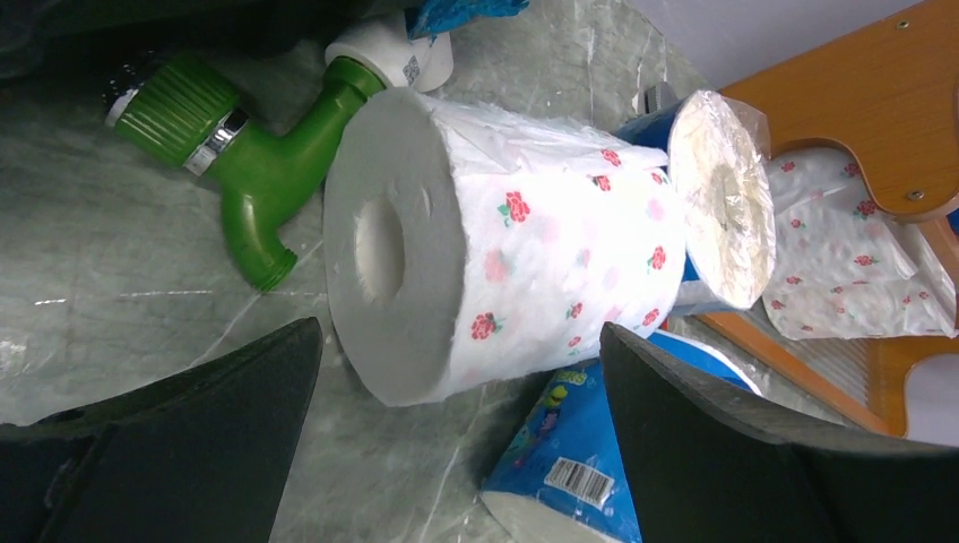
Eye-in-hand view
If you cut the photo vertically between the green plastic fitting and the white roll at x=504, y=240, would the white roll be on the right-hand piece?
Answer:
Yes
Which side of the white roll, right or left from the camera's view, can a gripper come in from sideways with no risk of bumping the green plastic fitting?
Answer:
Right
